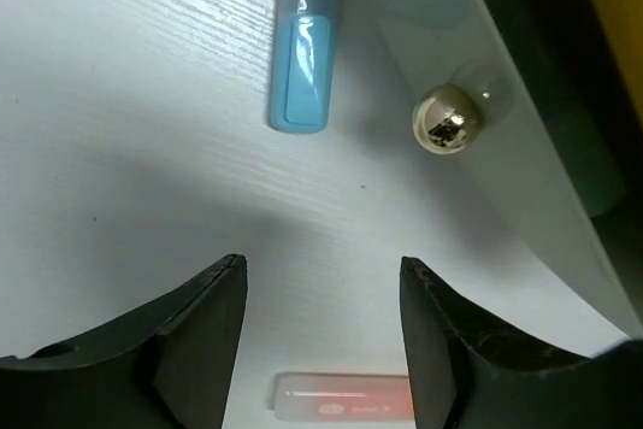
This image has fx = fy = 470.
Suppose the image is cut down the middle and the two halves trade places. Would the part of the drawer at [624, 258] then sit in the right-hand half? no
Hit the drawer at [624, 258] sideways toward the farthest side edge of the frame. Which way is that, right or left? left
